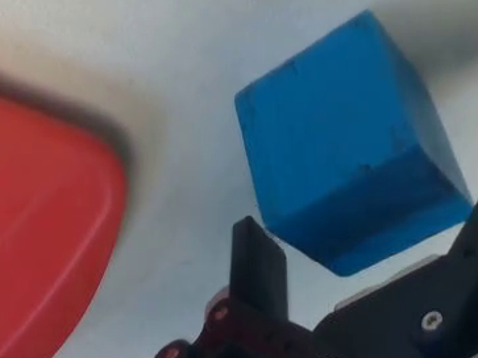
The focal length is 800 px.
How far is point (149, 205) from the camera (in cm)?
28.7
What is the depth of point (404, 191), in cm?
22.0
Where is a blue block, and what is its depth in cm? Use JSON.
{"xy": [358, 177], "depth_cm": 21.2}
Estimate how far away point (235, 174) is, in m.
0.281
